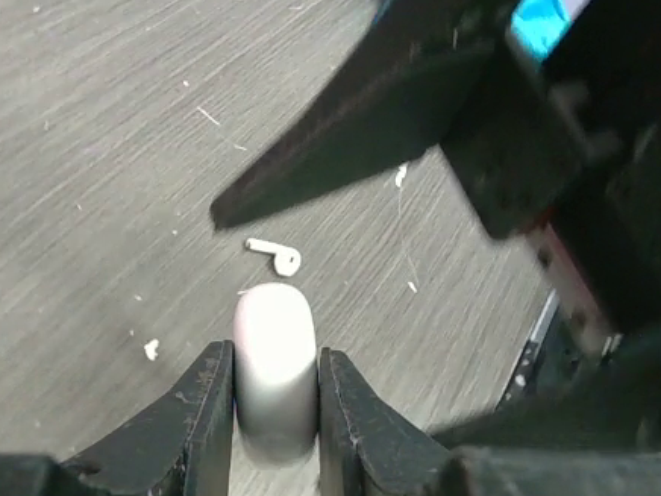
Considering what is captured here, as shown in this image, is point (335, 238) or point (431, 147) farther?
point (335, 238)

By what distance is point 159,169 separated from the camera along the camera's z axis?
0.330 m

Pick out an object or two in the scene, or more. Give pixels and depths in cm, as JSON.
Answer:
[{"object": "white round case", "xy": [273, 320], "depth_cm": 13.9}, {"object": "table", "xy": [25, 258], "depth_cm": 26.9}]

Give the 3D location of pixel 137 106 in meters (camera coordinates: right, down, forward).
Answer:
(-0.111, -0.081, 0.339)

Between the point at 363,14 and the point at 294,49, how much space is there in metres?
0.092

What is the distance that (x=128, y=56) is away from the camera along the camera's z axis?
0.350m

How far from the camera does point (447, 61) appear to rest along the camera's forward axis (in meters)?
0.145

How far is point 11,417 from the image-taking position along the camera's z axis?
0.782ft

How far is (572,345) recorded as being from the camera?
17.76 inches

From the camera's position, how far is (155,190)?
0.323 metres

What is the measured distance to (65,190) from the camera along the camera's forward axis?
295 millimetres

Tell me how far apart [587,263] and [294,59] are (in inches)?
12.15

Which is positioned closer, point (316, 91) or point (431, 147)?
point (431, 147)

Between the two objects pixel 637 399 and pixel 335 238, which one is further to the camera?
pixel 335 238

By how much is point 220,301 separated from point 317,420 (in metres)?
0.187

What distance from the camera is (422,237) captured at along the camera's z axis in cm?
42.6

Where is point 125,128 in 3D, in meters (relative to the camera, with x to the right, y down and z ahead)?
(-0.115, -0.067, 0.329)

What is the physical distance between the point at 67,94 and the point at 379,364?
23.5 centimetres
